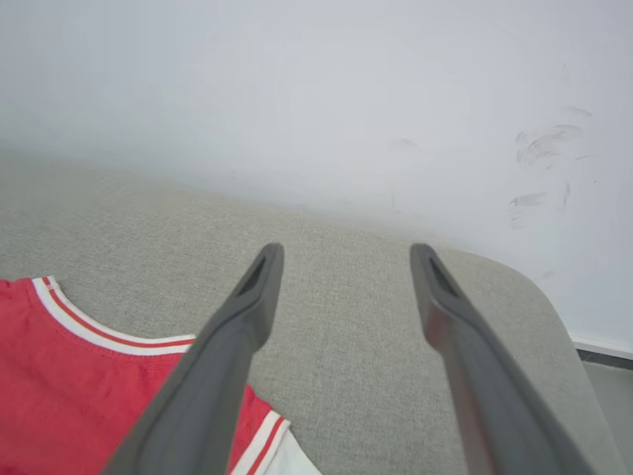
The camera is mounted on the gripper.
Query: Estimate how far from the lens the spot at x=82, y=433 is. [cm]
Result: 20.3 centimeters
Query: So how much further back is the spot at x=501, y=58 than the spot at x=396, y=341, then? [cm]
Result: 9.1 centimeters
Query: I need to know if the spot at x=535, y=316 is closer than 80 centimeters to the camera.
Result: yep
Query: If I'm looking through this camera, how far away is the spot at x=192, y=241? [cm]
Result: 34.9 centimeters
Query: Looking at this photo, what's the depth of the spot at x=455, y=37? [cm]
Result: 37.5 centimeters
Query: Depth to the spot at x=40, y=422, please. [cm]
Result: 20.4 centimeters
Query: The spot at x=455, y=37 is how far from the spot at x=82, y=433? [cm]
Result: 51.2 centimeters
